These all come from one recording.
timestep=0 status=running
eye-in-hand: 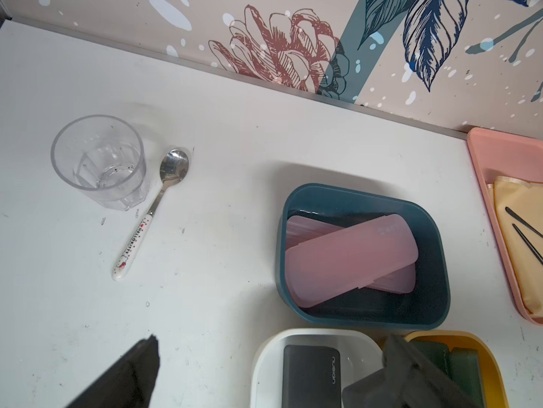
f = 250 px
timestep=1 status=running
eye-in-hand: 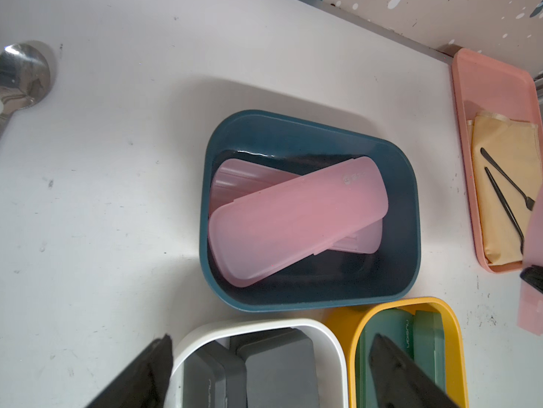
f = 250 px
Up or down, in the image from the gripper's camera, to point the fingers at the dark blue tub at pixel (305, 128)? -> up
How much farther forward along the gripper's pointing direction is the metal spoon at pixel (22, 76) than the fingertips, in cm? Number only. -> 16.4
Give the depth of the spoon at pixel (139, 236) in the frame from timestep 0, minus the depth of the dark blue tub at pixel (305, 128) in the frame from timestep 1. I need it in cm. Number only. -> 6.3
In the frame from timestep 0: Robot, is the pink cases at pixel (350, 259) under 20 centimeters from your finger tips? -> No
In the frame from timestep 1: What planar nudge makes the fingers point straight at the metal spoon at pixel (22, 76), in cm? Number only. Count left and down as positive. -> 20.4, -8.4
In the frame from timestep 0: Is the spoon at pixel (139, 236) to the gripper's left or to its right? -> left
